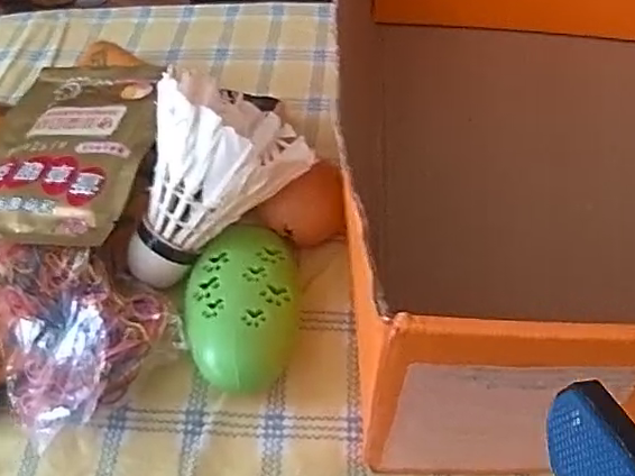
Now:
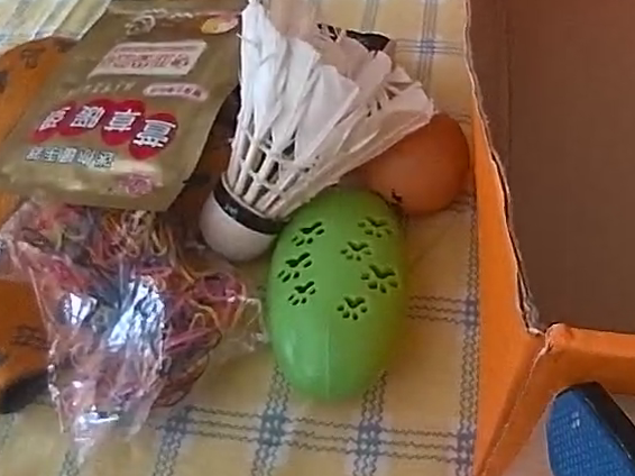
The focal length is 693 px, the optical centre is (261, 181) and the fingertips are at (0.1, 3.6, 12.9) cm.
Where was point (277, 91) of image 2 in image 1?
[188, 147]
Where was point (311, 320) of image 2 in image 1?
[220, 329]
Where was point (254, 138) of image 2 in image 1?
[169, 186]
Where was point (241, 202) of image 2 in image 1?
[161, 238]
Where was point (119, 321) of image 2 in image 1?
[64, 338]
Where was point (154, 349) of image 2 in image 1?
[96, 358]
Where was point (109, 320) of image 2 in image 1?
[55, 339]
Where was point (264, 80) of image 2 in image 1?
[177, 138]
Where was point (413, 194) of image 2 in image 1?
[302, 228]
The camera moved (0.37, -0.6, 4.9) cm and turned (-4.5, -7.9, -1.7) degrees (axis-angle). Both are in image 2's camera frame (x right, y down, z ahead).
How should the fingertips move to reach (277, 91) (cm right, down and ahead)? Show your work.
In image 1: (188, 147)
Lens distortion: small
Corrected for the turn = (188, 147) rotated by (4.5, 7.9, 1.7) degrees = (286, 92)
Shift in x = 286 - 277 = 9 px, too small to triangulate
Depth ~ 19.6 cm
Right of the camera = (x - centre x) * depth / focal length = (277 - 261) * 19.6 / 693 = 0.5 cm
Down from the camera = (y - centre y) * depth / focal length = (91 - 181) * 19.6 / 693 = -2.5 cm
Offset = (right, down, depth) - fingertips = (0.5, -2.5, 19.6) - (0.1, 3.6, 12.9) = (0.4, -6.1, 6.7) cm
Would the fingertips close on that exact spot? no
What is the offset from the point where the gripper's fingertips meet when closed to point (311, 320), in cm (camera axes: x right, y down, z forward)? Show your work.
In image 1: (220, 329)
Lens distortion: small
Corrected for the turn = (220, 329) rotated by (4.5, 7.9, 1.7) degrees = (312, 273)
Shift in y = 273 - 320 = -47 px
Pixels from centre = 273 - 181 = 92 px
Depth = (focal length * move down - pixels from centre * move ahead) / shift = (693 * (-0.6) - 92 * 4.9) / (-47) = (-415.8 - 450.8) / (-47) = -866.6 / (-47) = 18.4 cm
Right of the camera = (x - centre x) * depth / focal length = (311 - 261) * 18.4 / 693 = 1.3 cm
Down from the camera = (y - centre y) * depth / focal length = (320 - 181) * 18.4 / 693 = 3.7 cm
Offset = (right, down, depth) - fingertips = (1.3, 3.7, 18.4) - (0.1, 3.6, 12.9) = (1.2, 0.1, 5.5) cm
Would the fingertips close on that exact spot? no
